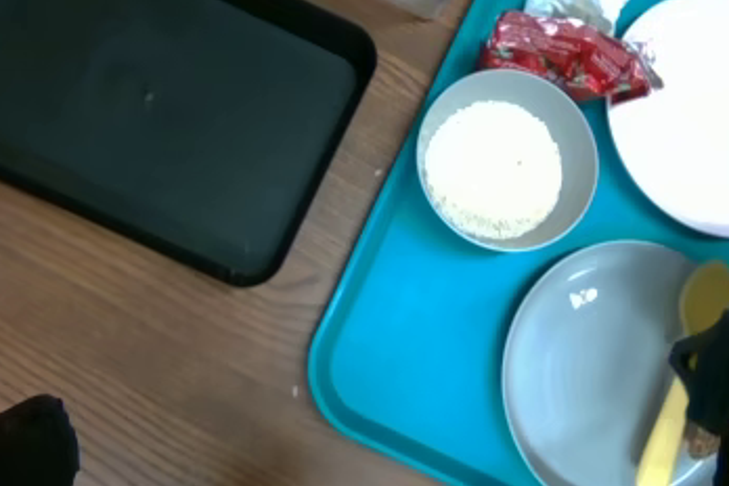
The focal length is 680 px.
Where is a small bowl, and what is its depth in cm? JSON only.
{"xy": [510, 86], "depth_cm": 45.9}
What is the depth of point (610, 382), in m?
0.465
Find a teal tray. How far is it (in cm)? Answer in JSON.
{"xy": [411, 332], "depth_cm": 45.5}
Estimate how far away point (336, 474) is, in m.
0.435
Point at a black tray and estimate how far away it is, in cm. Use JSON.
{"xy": [99, 65], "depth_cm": 45.7}
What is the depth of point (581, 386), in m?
0.462
